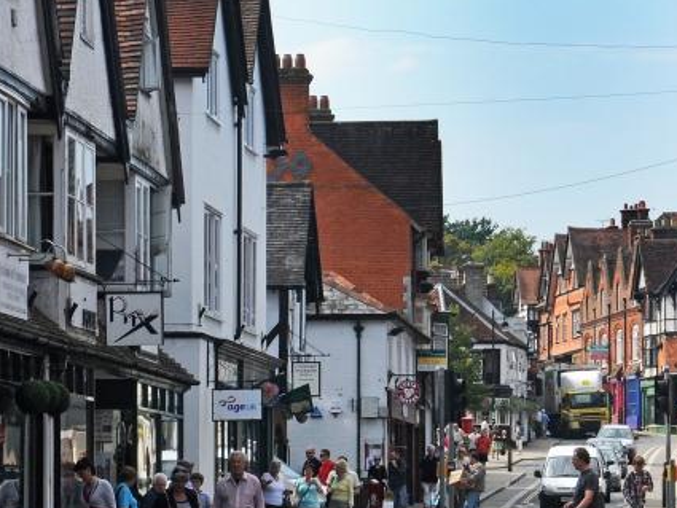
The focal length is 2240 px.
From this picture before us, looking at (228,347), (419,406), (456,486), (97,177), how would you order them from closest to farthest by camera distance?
(97,177), (228,347), (456,486), (419,406)

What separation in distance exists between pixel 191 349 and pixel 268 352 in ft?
34.1

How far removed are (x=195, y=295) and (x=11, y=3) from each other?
47.4 feet

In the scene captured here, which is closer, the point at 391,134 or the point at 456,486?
the point at 456,486

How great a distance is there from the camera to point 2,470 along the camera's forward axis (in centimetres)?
2546

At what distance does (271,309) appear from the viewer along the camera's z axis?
56022 mm

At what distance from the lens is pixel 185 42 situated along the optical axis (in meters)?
40.9

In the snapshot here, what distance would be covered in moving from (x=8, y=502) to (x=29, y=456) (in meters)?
1.26

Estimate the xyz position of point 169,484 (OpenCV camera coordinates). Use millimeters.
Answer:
(-2148, 2943, 28594)

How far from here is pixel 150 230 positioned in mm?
36209

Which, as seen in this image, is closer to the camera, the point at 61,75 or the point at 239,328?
the point at 61,75

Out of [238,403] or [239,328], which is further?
[239,328]

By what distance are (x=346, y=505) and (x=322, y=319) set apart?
25.6 meters

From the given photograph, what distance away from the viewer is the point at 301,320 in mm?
58036

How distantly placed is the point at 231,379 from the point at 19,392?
61.8 ft

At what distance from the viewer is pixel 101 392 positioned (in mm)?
30775

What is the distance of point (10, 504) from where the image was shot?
25.7 metres

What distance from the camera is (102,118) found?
104 ft

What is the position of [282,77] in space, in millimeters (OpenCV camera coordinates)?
(-1783, -5687, 72520)

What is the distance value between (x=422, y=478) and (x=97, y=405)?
42.1 metres

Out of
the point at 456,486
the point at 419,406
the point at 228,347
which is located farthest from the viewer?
the point at 419,406

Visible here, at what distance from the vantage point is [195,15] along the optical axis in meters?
41.3

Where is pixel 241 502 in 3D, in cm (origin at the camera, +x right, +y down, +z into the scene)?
(-111, 285, 2572)
